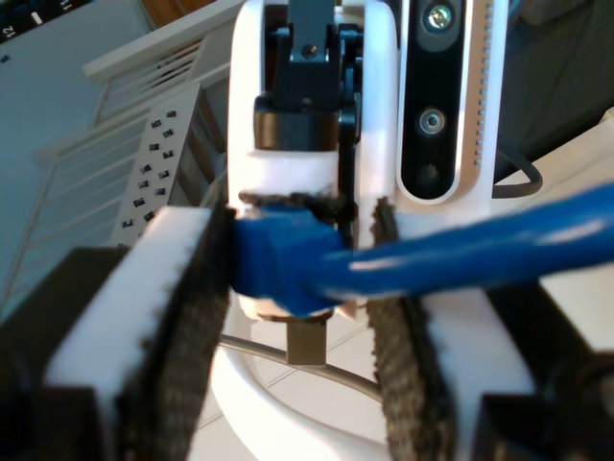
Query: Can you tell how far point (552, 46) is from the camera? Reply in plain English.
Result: Measured from the camera, point (552, 46) is 43.3 in away.
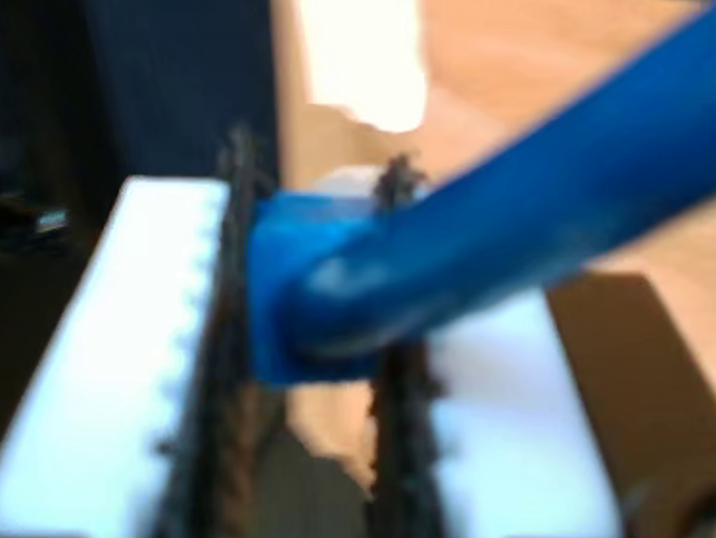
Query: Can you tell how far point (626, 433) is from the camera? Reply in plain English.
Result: Measured from the camera, point (626, 433) is 3.1 in away.
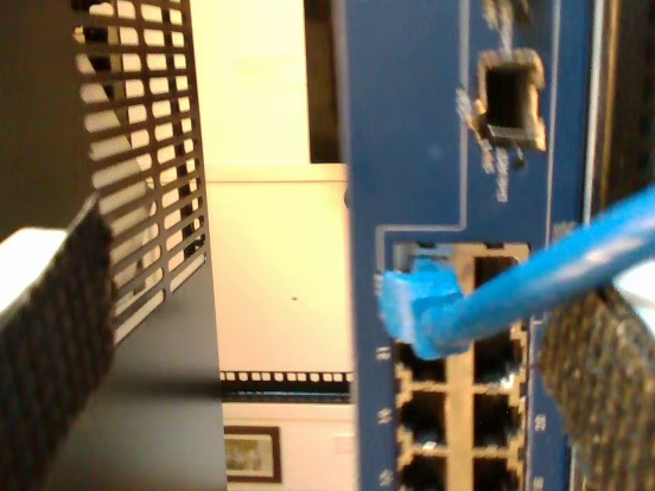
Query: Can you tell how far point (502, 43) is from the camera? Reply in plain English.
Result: Measured from the camera, point (502, 43) is 6.4 in away.
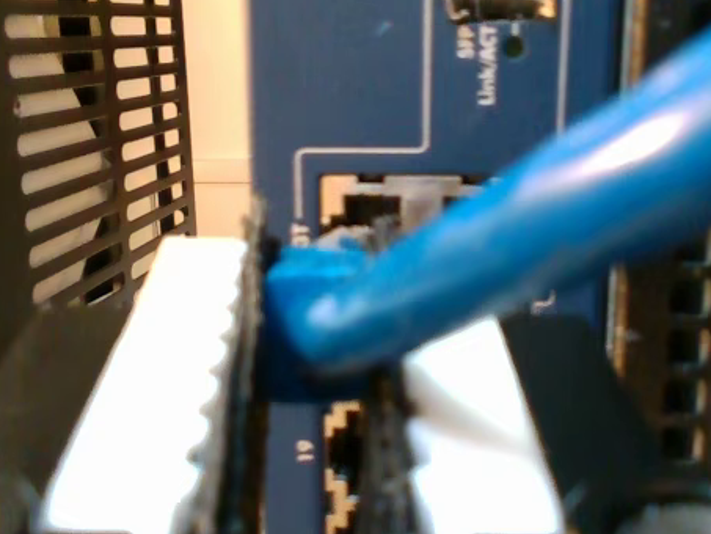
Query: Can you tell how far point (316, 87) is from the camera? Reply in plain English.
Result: Measured from the camera, point (316, 87) is 5.9 in away.
